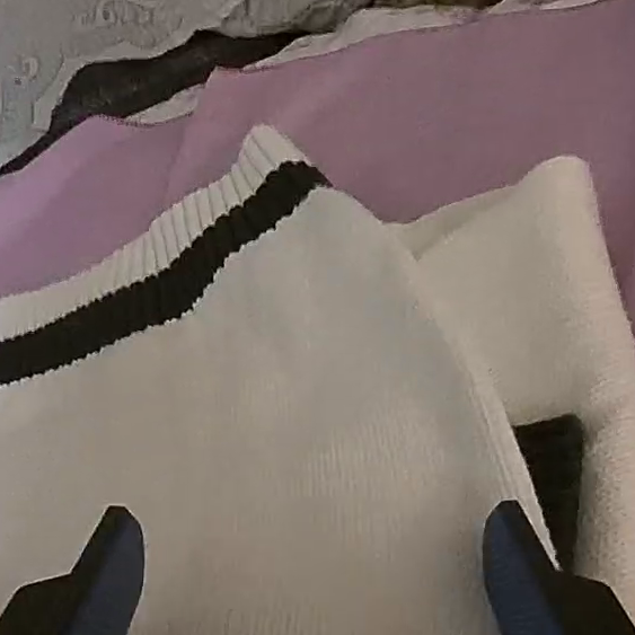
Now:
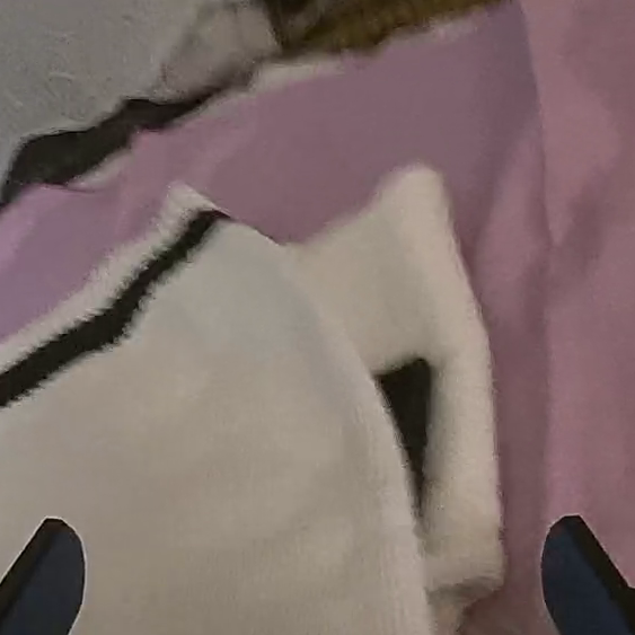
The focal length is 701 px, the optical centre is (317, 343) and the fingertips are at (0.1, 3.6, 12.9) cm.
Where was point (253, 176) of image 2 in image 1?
[348, 134]
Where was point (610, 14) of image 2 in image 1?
out of view
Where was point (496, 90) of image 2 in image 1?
out of view
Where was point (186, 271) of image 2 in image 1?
[269, 236]
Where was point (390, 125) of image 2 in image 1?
[514, 100]
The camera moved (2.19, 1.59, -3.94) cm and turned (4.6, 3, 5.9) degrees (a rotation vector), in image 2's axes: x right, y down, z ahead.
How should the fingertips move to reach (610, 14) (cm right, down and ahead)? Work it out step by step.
Match in image 1: out of view, so can't triangulate
Depth ≈ 25.7 cm
Right of the camera ≈ 12.6 cm
Down from the camera ≈ -14.1 cm
From the fingertips = (right, down, depth) − fingertips = (12.6, -14.1, 25.7) − (0.1, 3.6, 12.9) = (12.5, -17.7, 12.8) cm
Is that point where the fingertips would close? no
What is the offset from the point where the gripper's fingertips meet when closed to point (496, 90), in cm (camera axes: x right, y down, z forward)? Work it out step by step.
Match in image 1: out of view, so can't triangulate
Depth ≈ 26.4 cm
Right of the camera ≈ 7.3 cm
Down from the camera ≈ -10.2 cm
From the fingertips = (right, down, depth) − fingertips = (7.3, -10.2, 26.4) − (0.1, 3.6, 12.9) = (7.2, -13.8, 13.5) cm
Is that point where the fingertips would close? no
